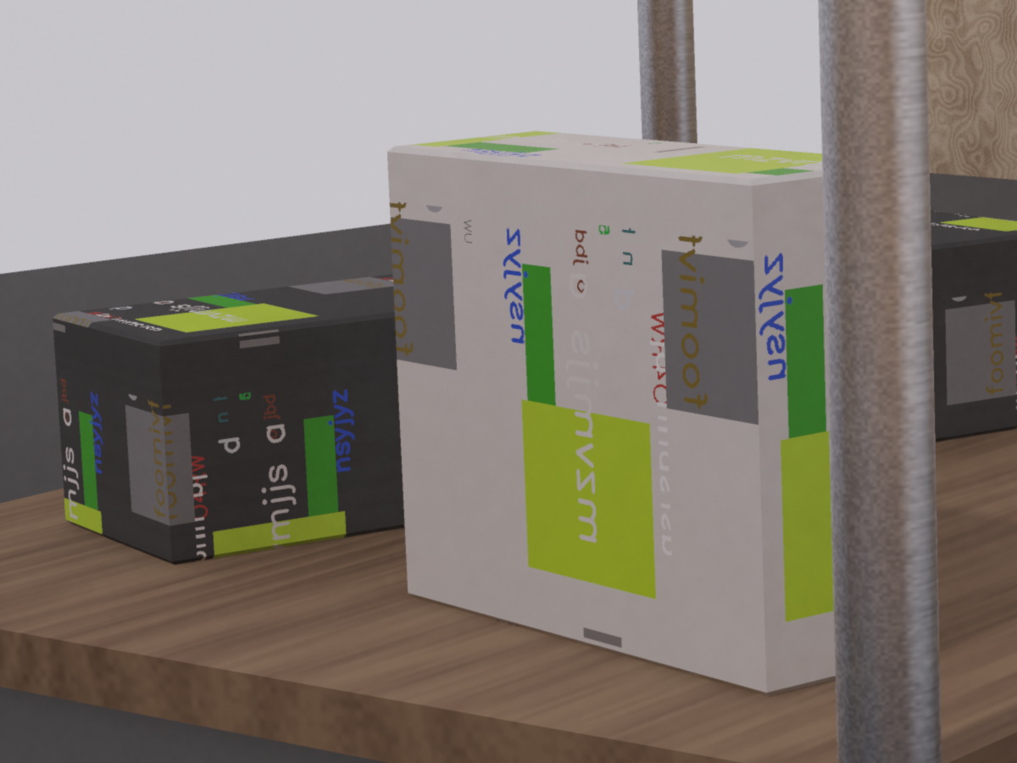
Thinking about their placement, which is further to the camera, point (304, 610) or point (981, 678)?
point (304, 610)

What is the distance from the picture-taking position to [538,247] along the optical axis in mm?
476

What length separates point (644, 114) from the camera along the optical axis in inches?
29.47

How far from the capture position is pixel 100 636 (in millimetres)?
499

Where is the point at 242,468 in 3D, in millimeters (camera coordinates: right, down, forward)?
(-44, 14, 549)

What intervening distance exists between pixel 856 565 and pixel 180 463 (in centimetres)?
17.7

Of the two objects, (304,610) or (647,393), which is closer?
(647,393)

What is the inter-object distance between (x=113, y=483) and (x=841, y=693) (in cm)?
19.6

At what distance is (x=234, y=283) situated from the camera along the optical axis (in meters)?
0.96

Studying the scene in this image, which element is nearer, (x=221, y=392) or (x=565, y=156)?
(x=565, y=156)

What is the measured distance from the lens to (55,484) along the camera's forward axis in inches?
26.28

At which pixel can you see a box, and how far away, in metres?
(619, 396), 0.465 metres

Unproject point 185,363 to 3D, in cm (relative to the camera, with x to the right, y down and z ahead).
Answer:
(-5.3, -0.3, 54.1)

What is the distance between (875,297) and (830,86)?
2.5 centimetres

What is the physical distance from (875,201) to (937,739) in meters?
0.07

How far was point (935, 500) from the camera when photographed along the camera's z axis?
39.6 centimetres

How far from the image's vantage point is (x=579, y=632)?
48.0cm

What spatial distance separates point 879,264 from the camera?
38.7 cm
